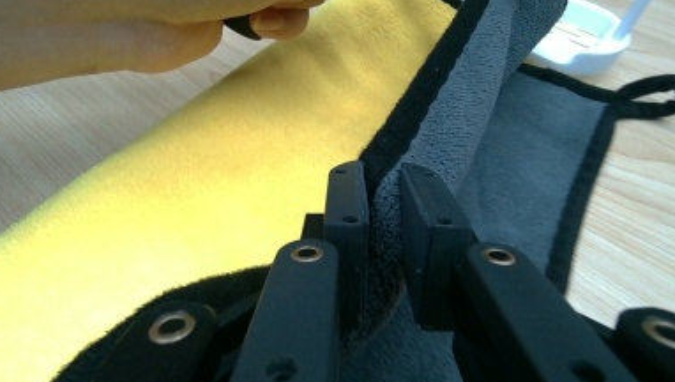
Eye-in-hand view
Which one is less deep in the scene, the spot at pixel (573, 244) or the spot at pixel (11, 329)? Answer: The spot at pixel (11, 329).
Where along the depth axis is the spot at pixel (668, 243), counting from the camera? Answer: Around 175 millimetres.
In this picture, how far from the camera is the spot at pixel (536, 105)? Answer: Around 218 millimetres.
